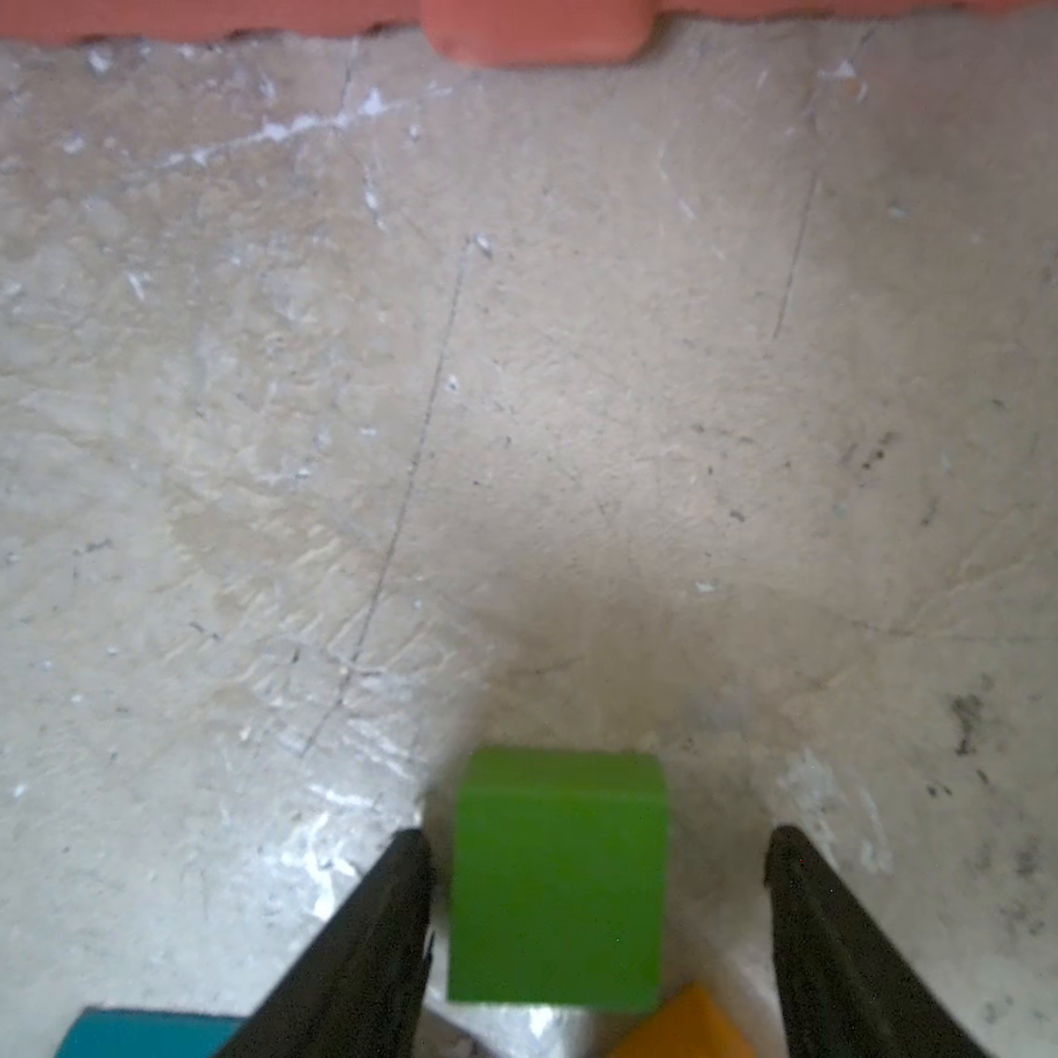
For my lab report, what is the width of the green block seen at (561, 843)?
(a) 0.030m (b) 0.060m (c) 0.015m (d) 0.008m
(a) 0.030m

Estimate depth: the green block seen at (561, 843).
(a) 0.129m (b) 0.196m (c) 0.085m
(c) 0.085m

